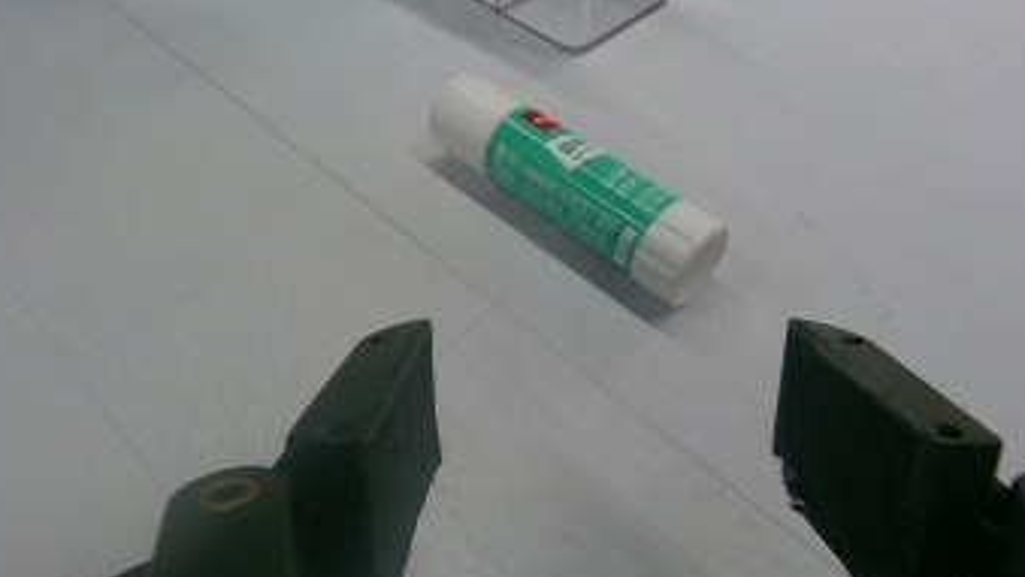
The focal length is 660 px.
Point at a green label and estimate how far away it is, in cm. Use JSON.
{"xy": [575, 182], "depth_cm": 17.9}
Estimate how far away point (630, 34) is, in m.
0.256
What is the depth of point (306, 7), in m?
0.271
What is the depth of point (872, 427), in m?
0.076
